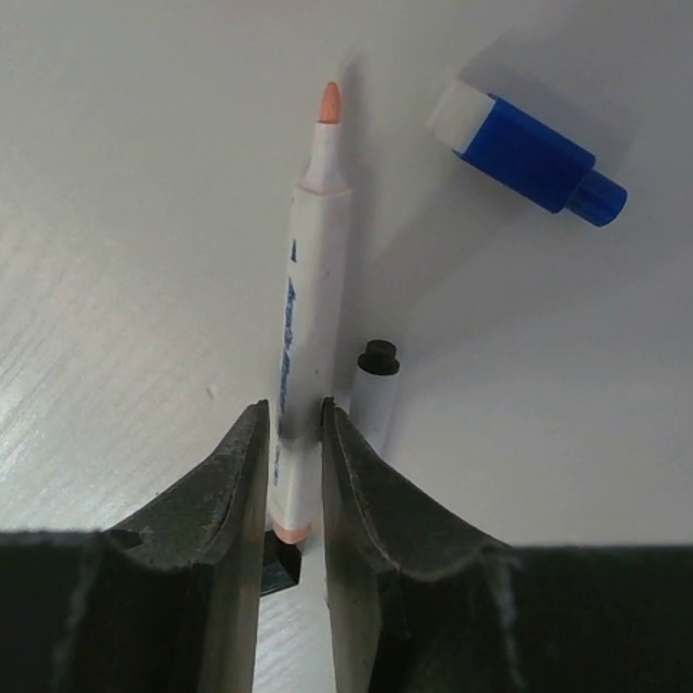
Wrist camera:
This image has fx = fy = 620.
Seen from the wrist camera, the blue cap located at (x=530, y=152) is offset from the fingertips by 4.5 centimetres right.
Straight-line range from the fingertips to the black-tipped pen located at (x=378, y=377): 2.3 centimetres.
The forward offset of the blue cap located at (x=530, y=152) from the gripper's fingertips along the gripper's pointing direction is 2.2 centimetres.
